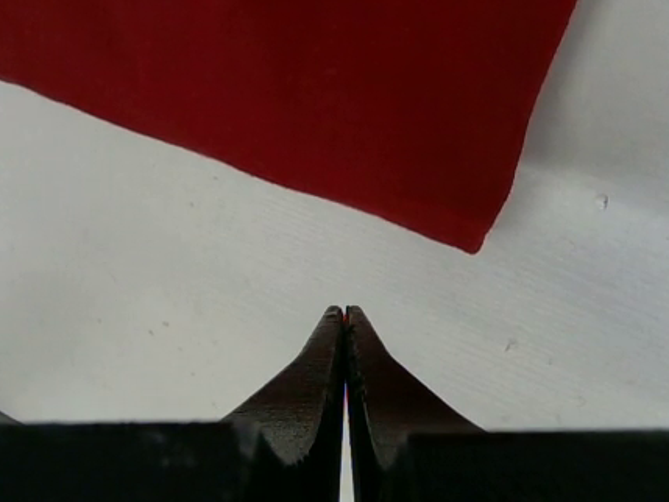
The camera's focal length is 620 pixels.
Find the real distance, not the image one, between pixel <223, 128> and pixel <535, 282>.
Roughly 11.6 centimeters
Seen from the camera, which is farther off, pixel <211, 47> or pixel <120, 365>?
Pixel <120, 365>
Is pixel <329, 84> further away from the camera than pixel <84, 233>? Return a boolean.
False
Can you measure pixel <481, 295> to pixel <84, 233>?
Roughly 18.8 centimeters
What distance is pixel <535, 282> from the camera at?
Roughly 19.7 centimeters
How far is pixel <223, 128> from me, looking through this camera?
Roughly 21.0 centimeters
